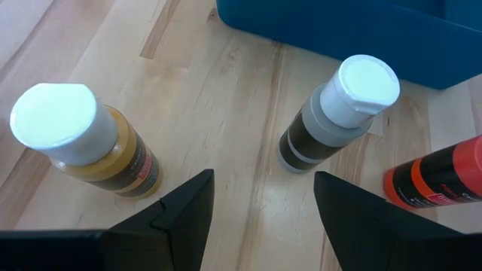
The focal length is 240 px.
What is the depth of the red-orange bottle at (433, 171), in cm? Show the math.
Real size: about 3.3 cm
Edge pixels: (431, 154), (438, 205)
Size in the image = sqrt((438 - 431)^2 + (205 - 154)^2) = 51 px
Distance = focal length * real size / size in the image = 240 * 3.3 / 51 = 15.5 cm
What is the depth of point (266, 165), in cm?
18.7
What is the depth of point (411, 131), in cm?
21.2
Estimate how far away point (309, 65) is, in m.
0.226
